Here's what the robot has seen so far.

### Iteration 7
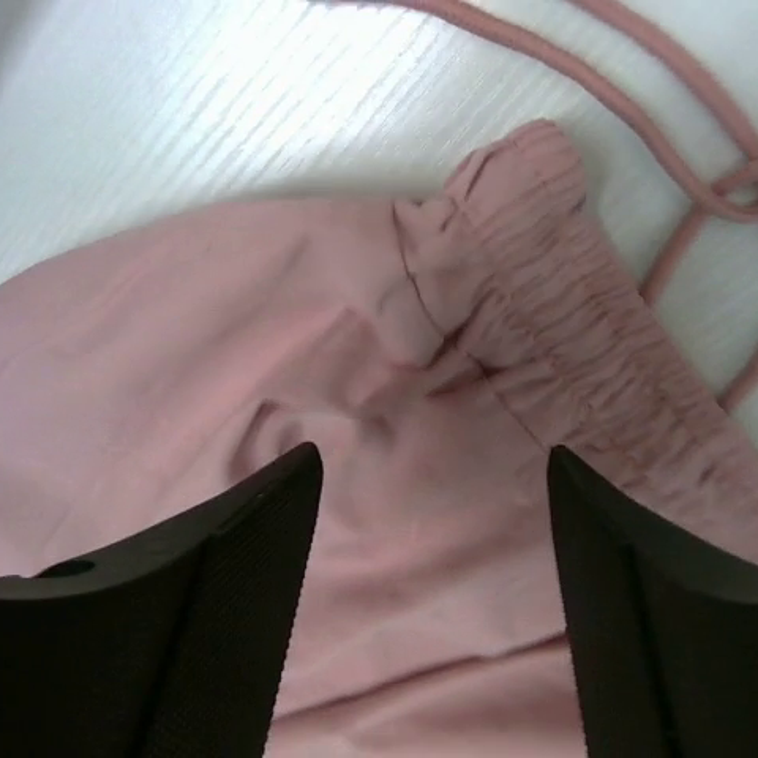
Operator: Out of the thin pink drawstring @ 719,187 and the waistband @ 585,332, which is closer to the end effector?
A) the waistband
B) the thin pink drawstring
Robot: A

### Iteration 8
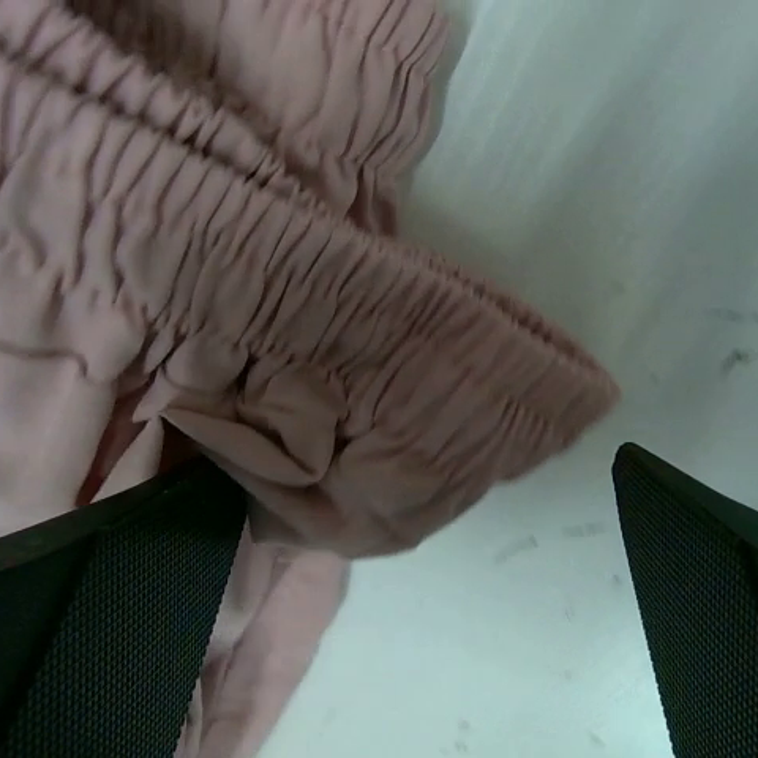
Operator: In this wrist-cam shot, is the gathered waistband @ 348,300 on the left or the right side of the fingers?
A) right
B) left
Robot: B
